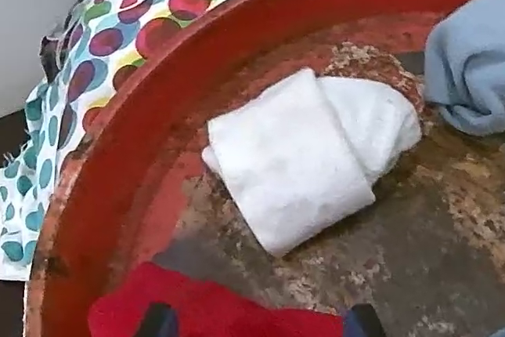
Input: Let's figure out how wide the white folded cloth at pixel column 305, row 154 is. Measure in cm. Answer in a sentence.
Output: I'd estimate 7.7 cm.
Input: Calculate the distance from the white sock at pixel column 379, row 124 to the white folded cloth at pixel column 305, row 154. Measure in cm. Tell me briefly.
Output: Just about 3.0 cm.
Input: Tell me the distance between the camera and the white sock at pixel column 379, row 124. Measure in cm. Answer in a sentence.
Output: It's 17.6 cm away.
